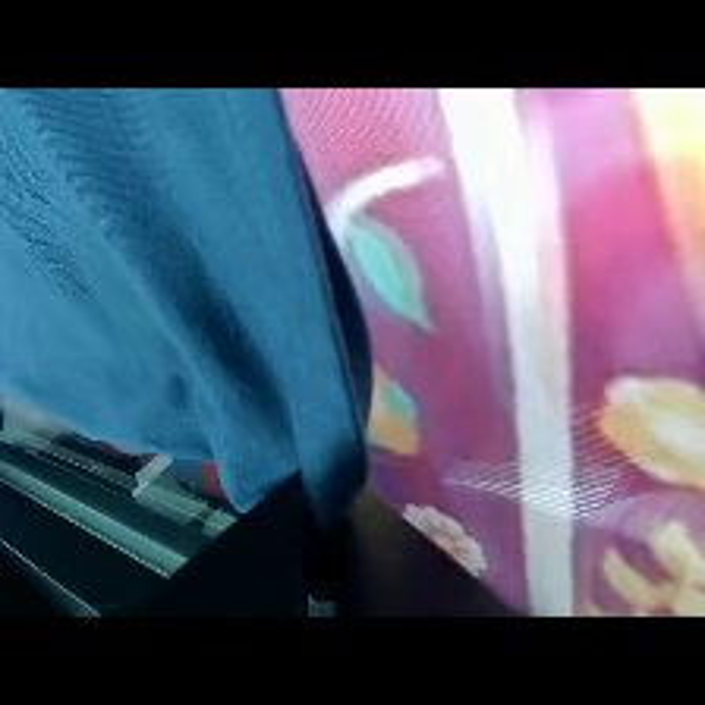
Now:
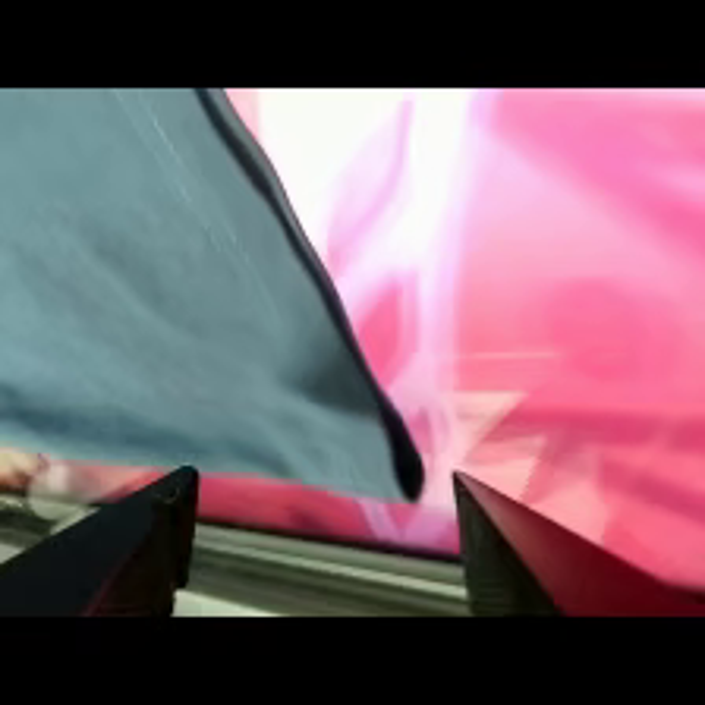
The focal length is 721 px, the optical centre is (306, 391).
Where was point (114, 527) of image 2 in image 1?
on the gripper
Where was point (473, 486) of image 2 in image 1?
on the gripper
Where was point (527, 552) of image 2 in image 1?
on the gripper
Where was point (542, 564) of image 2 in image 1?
on the gripper
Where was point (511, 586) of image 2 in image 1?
on the gripper
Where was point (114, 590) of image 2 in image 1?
on the gripper
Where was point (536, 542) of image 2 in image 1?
on the gripper
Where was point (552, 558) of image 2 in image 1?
on the gripper
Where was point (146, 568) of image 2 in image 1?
on the gripper
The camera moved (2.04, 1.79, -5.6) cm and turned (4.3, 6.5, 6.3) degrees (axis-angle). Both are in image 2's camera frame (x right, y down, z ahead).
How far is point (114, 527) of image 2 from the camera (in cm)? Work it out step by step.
Match in image 1: it moves with the camera, so can't triangulate
Depth ≈ 12.8 cm
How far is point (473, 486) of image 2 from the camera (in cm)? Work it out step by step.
Match in image 1: it moves with the camera, so can't triangulate
Depth ≈ 15.3 cm
